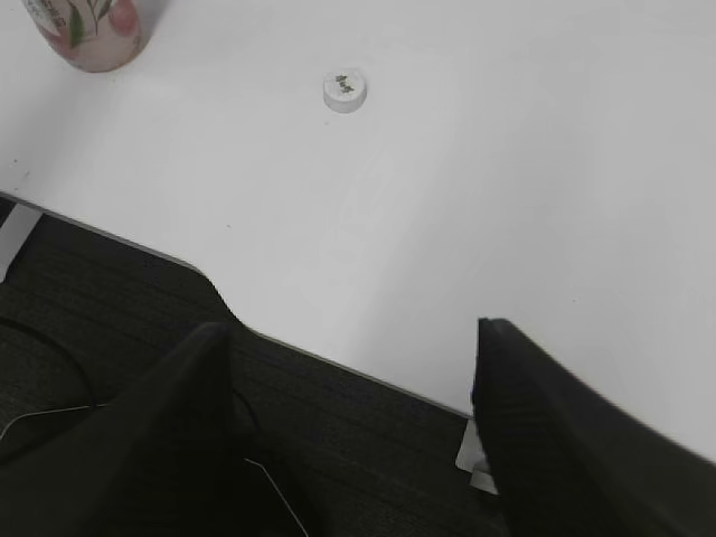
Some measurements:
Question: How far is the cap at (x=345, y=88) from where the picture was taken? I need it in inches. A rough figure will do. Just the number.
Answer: 15

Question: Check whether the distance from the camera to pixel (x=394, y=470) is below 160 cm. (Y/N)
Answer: Y

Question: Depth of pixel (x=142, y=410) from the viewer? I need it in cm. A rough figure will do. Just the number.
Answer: 8

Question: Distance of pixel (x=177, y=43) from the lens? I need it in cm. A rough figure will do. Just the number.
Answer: 40

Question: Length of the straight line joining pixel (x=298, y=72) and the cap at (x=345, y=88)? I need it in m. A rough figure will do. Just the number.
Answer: 0.04

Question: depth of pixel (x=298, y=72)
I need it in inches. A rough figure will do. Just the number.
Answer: 15

